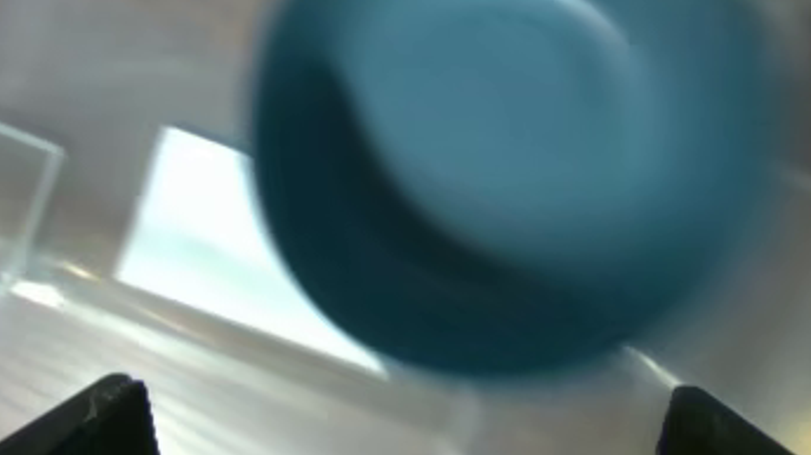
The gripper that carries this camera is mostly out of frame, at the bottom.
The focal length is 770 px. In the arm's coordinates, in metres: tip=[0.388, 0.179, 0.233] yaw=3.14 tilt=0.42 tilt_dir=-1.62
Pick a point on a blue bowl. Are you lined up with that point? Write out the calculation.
Blue bowl: at (515, 109)
Where the gripper would land: (386, 249)
Offset right in the image: about 0.050 m
Offset up in the image: about 0.055 m
Image right, in the arm's axes = (cos(yaw), sin(yaw)) = (cos(3.14), sin(3.14)) = (-1.000, 0.002)
Image up, in the arm's axes = (-sin(yaw), cos(yaw)) = (-0.002, -1.000)
Move = offset right * image right + offset up * image up = 0.050 * (-1.000, 0.002) + 0.055 * (-0.002, -1.000) = (-0.050, -0.055) m
Target = tip + move = (0.388, 0.179) + (-0.050, -0.055) = (0.338, 0.124) m
Distance to move = sqrt((-0.050)^2 + (-0.055)^2) = 0.074 m
Lined up (within 0.02 m)? 0.074 >= 0.02, so no
